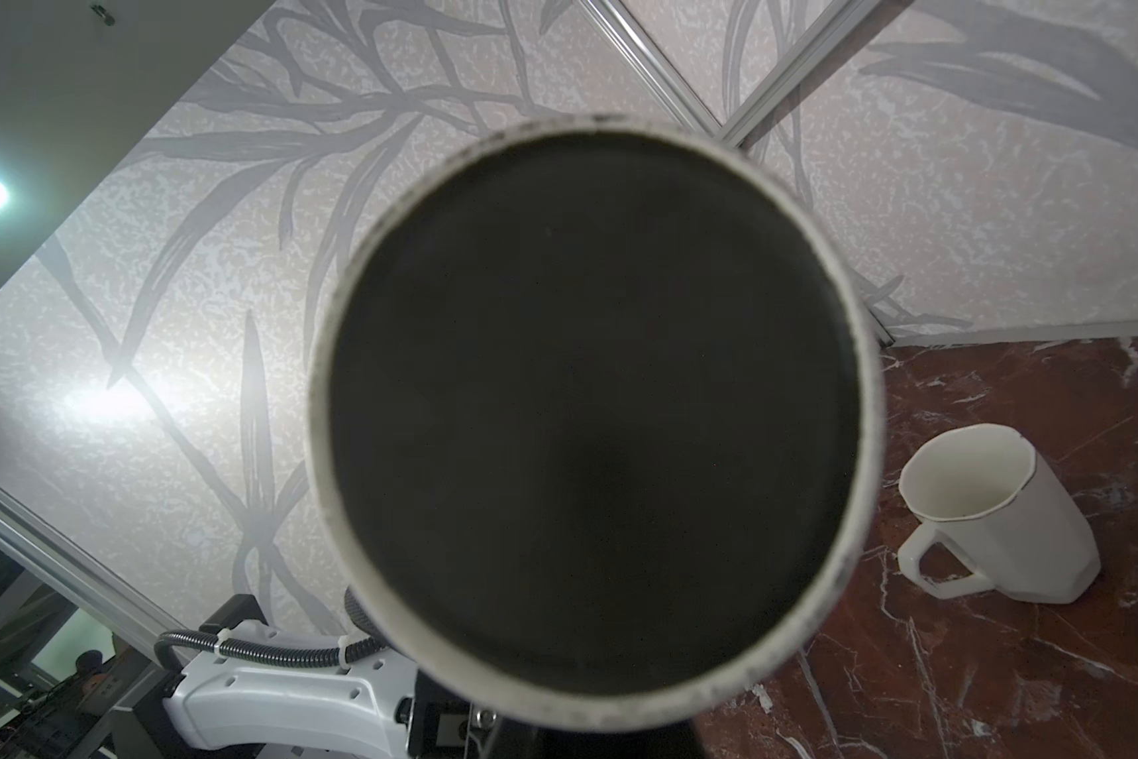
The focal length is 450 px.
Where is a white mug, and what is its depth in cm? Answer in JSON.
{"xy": [1001, 518], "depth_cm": 29.1}
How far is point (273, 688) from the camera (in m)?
0.280
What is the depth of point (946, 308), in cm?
60.2
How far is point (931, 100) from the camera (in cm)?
43.7
